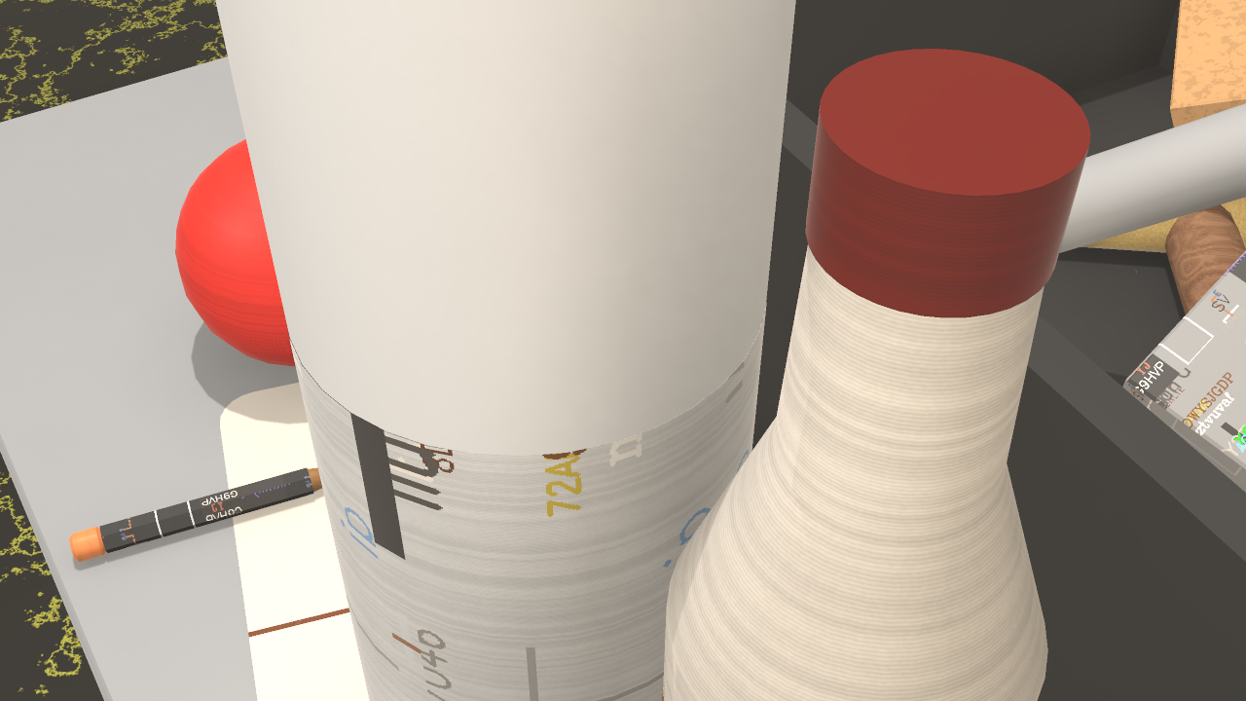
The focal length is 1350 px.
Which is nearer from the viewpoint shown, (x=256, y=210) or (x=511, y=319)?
(x=511, y=319)

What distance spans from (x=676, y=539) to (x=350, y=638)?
163 mm

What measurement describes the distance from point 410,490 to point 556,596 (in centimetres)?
3.5

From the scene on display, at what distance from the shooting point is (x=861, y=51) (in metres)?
0.504

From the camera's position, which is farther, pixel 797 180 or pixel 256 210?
pixel 256 210

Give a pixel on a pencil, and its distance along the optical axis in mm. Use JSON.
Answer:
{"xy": [194, 513], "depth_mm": 401}

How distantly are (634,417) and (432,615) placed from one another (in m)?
0.064

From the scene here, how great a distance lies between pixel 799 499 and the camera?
18.2 cm

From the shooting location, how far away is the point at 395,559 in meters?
0.246

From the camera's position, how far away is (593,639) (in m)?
0.254

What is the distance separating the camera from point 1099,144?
0.553 meters

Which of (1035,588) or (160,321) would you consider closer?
(1035,588)

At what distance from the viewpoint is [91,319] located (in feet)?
1.561

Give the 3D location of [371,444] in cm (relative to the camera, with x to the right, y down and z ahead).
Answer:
(-4.2, 1.6, 22.6)

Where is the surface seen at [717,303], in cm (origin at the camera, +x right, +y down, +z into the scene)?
(1.5, -0.7, 21.4)

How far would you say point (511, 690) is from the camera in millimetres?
263

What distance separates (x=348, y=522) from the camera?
251 millimetres

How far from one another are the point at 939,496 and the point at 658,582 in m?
0.089
